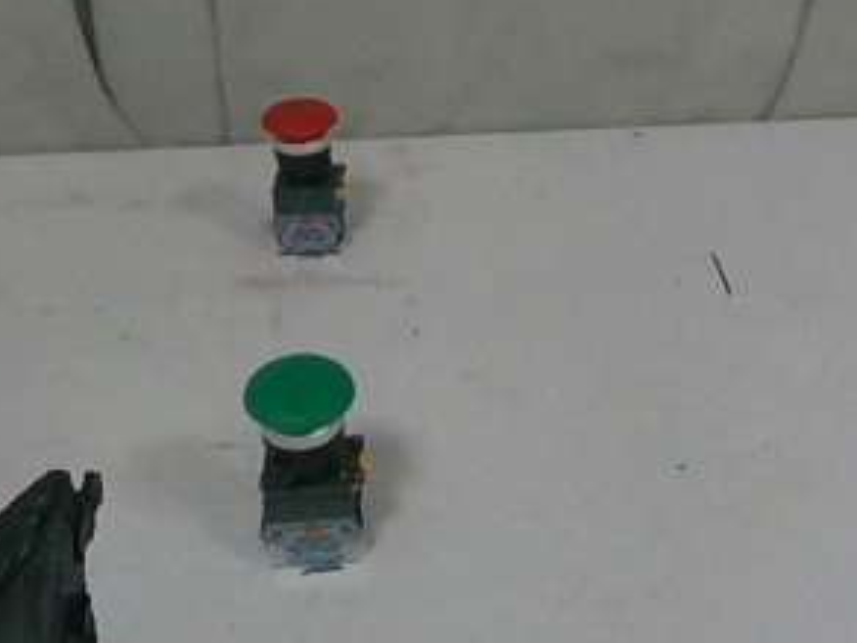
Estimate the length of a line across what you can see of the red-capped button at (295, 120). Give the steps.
Physical size ~ 3.7 cm
Edges: (262, 120), (336, 120)
Apparent size = 336 - 262 = 74 px
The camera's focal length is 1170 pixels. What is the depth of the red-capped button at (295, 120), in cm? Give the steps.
Distance from the camera = focal length * physical size / apparent size = 1170 * 3.7 / 74 = 58.5 cm
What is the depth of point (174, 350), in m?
0.546
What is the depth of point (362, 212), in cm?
64.7
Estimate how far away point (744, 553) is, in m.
0.432
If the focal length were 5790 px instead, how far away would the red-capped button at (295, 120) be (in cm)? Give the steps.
Distance from the camera = focal length * physical size / apparent size = 5790 * 3.7 / 74 = 289.5 cm
